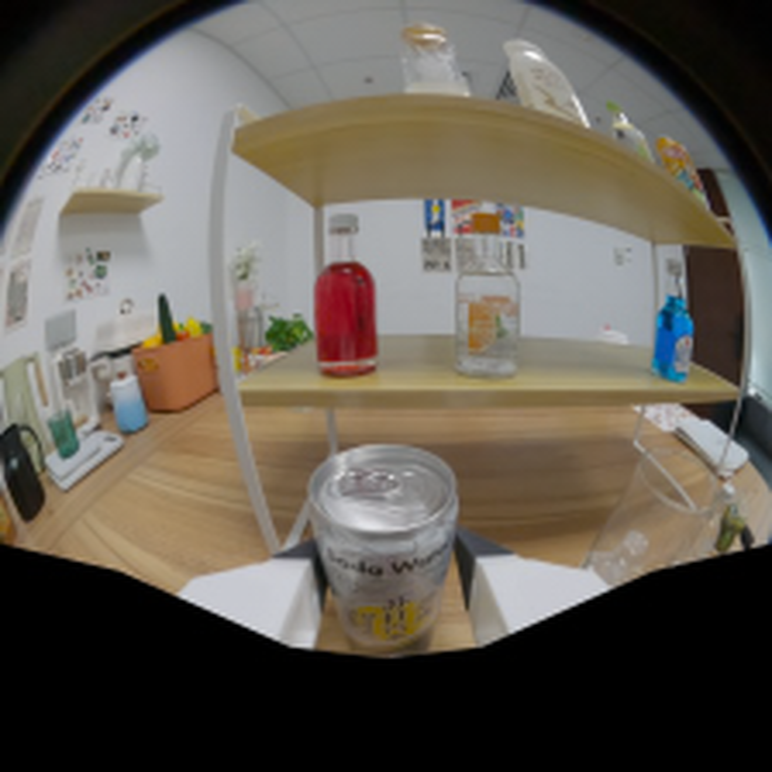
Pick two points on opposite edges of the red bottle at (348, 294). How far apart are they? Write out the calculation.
True size ≈ 3.4 cm
Edges: (315, 294), (373, 294)
Apparent size = 373 - 315 = 58 px
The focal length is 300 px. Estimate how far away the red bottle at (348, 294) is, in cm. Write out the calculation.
Distance from the camera = focal length · true size / apparent size = 300 · 3.4 / 58 = 17.6 cm
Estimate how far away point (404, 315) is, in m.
1.925
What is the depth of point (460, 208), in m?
1.666
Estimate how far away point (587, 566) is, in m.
0.121
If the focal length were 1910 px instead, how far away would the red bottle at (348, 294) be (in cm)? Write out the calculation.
Distance from the camera = focal length · true size / apparent size = 1910 · 3.4 / 58 = 112.0 cm
